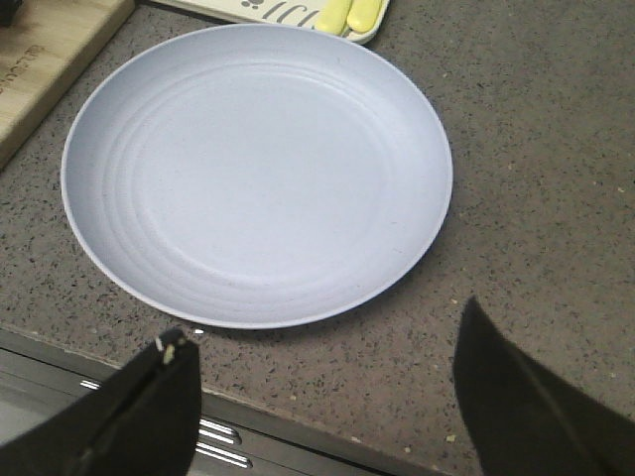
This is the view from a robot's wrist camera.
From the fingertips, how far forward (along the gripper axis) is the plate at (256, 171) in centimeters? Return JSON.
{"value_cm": 21.4}
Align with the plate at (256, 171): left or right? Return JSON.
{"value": "left"}
